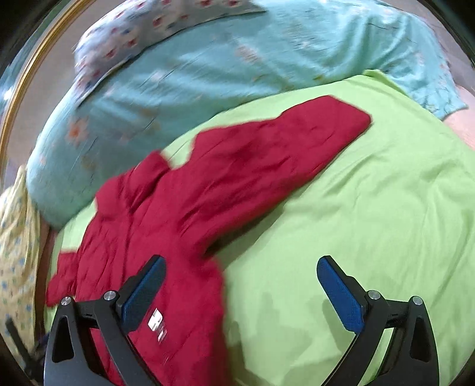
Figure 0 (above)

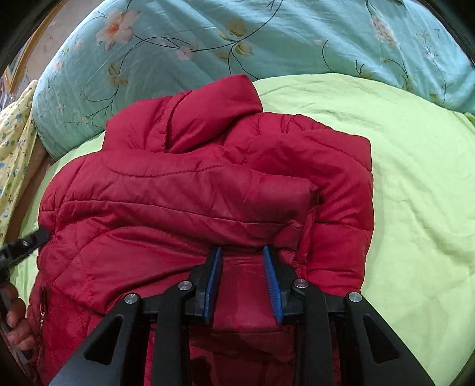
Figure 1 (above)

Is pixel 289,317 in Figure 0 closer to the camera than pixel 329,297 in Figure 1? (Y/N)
N
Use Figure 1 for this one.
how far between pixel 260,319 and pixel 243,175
7.9 centimetres
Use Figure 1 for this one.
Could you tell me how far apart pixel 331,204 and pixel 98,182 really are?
17.4 centimetres
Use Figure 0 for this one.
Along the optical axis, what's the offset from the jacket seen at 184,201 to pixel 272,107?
17.7 centimetres
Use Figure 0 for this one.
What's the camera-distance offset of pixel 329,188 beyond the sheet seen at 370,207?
4.1 centimetres
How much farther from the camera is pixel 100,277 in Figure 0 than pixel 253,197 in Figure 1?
18.4 centimetres
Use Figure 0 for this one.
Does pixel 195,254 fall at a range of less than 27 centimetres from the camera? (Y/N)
Y
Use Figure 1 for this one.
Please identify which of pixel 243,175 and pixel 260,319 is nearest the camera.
pixel 260,319
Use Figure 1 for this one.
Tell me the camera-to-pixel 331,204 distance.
10.6 centimetres
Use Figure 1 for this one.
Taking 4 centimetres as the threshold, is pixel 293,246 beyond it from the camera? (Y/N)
Y
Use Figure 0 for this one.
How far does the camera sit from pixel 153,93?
37.6 centimetres
